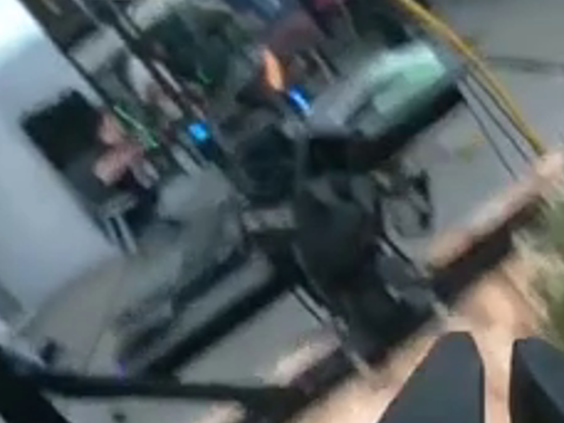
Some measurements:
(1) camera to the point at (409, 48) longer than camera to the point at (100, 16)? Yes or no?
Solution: no
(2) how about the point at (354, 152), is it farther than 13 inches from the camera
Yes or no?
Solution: yes
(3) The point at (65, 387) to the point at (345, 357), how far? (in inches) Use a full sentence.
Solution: The actual distance between the point at (65, 387) and the point at (345, 357) is close to 11.9 inches.
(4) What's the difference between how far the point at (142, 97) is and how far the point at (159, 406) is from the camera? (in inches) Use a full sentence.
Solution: The difference in camera distance, the point at (142, 97) minus the point at (159, 406), is 158.4 inches.
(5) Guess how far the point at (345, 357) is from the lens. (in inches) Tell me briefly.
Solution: The depth of the point at (345, 357) is 36.5 inches.
